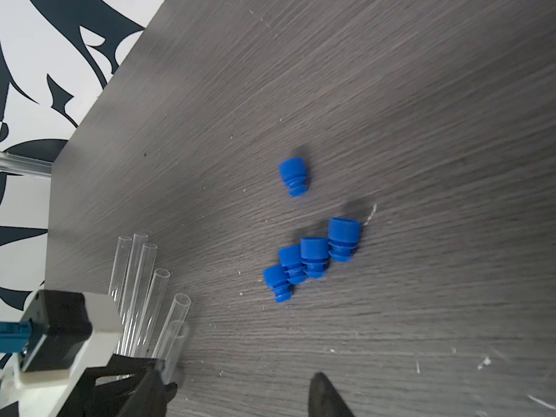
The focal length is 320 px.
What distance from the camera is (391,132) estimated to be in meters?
0.176

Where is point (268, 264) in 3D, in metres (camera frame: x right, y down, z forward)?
(-0.008, 0.036, 0.223)

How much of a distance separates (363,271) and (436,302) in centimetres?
3.6

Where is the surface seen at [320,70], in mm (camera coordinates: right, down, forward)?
(26, -85, 214)

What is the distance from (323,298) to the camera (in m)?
0.191

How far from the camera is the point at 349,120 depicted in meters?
0.194

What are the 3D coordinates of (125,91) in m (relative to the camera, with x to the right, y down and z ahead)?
(-0.232, -0.164, 0.459)

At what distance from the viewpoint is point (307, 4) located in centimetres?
23.0

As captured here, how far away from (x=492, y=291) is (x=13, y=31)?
616 mm

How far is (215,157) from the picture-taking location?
28.4 centimetres

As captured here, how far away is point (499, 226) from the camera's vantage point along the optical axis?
140 mm

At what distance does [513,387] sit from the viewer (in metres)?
0.132

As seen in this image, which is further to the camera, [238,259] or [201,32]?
[201,32]

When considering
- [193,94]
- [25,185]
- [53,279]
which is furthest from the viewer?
[25,185]

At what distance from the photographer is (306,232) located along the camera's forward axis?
0.205 meters

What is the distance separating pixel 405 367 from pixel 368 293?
0.034 meters

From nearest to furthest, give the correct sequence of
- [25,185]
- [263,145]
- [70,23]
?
[263,145] → [70,23] → [25,185]

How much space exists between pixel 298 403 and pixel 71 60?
1.871 feet

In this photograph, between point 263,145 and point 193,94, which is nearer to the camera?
point 263,145

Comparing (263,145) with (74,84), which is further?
(74,84)

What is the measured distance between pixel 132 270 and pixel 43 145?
1.707ft

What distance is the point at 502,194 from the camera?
0.461 feet

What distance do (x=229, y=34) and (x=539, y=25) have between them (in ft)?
0.757
